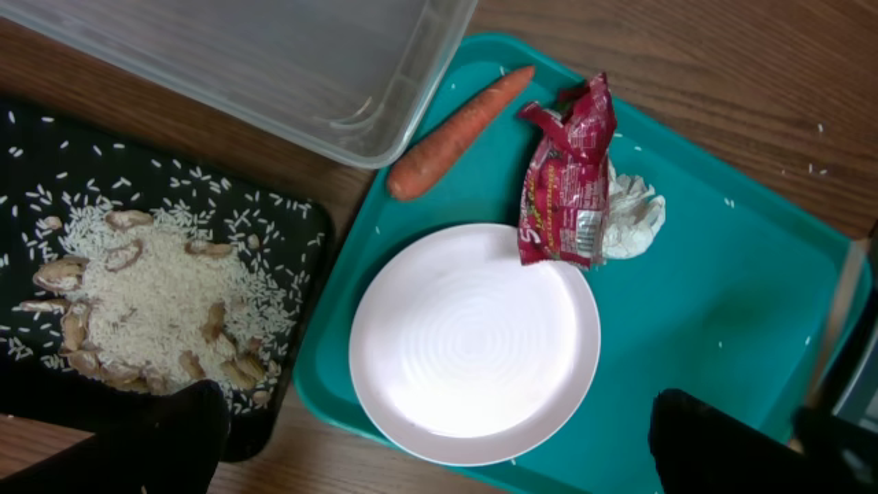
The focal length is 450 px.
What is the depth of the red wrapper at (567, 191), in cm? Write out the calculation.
Real size: about 12.0 cm
Edge pixels: (567, 91), (567, 261)
Size in pixels = 261 - 91 = 170 px
Distance = focal length * real size / size in pixels = 450 * 12.0 / 170 = 31.8 cm
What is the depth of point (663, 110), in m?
0.340
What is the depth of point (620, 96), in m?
0.334
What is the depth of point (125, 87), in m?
0.286
